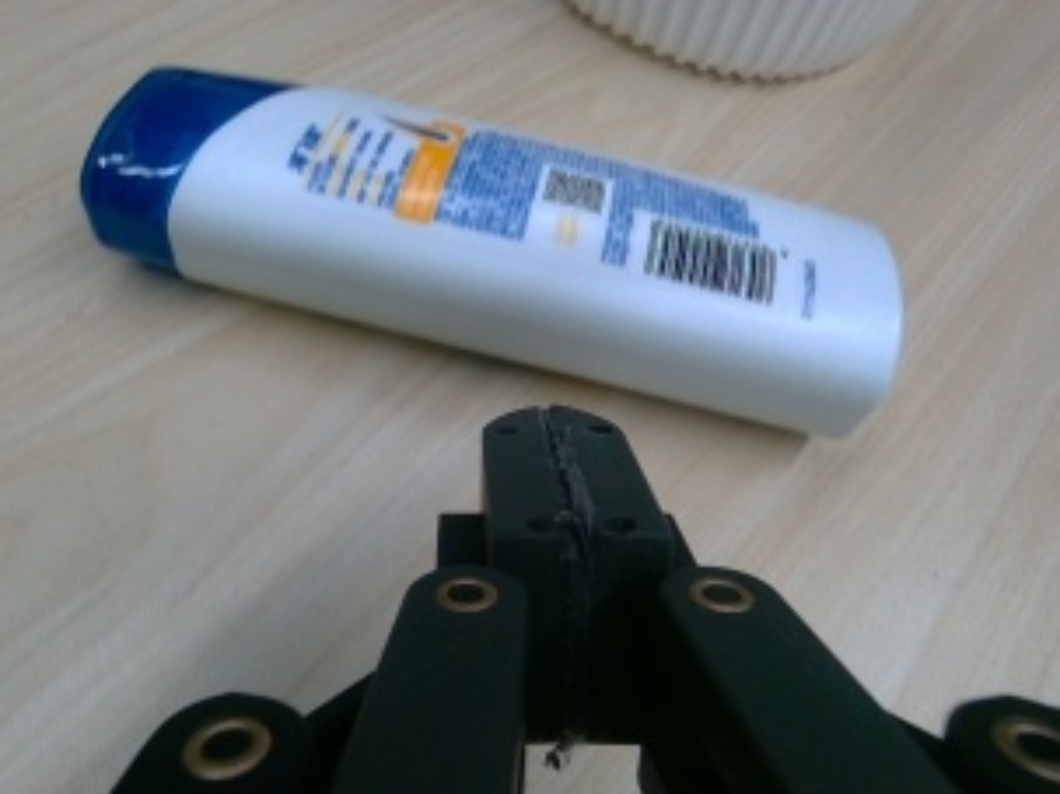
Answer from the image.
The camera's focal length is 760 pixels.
Query: how big is the bottle at pixel column 383, row 215 lengthwise
Result: 168 millimetres.
Query: Would the bottle at pixel column 383, row 215 make it through a 90 millimetres-wide passage?
Result: Yes.
Query: Depth to the blue cap, please.
Result: 158 millimetres.
